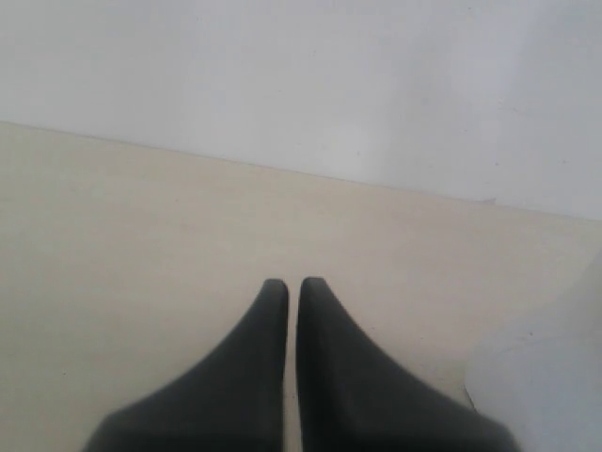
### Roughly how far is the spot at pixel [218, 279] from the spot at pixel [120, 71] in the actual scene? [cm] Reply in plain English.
Estimated: 35.2 cm.

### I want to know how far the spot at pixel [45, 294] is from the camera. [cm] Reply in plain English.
It's about 39.9 cm away.

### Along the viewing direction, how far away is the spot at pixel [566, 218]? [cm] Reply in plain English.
Maybe 75.8 cm.

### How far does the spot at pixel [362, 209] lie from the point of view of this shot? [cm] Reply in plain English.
About 64.7 cm from the camera.

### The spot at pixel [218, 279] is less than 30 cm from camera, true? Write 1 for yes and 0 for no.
0

